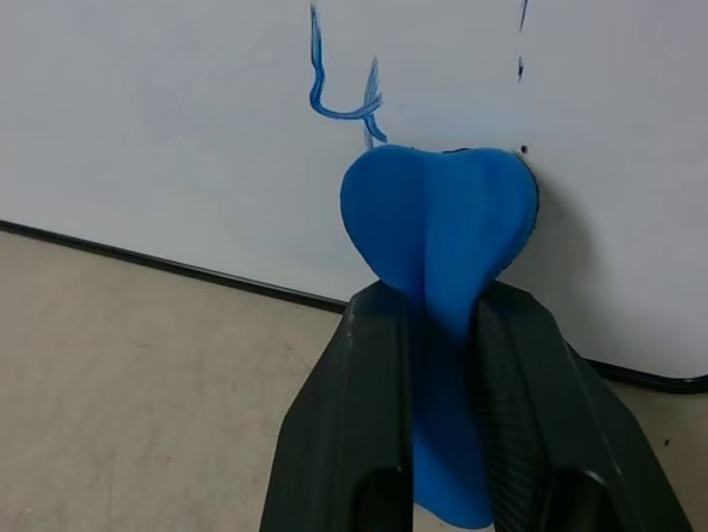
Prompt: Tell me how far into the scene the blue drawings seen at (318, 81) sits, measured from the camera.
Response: Approximately 10.6 centimeters.

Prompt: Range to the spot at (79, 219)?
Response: Approximately 16.1 centimeters.

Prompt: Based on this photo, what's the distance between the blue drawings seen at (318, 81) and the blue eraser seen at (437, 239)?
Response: Approximately 4.1 centimeters.

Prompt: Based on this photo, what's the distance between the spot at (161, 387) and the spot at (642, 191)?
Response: Approximately 11.8 centimeters.

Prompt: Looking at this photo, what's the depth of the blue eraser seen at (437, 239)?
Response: Approximately 9.0 centimeters.

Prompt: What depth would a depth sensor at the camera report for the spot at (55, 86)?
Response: Approximately 13.1 centimeters.

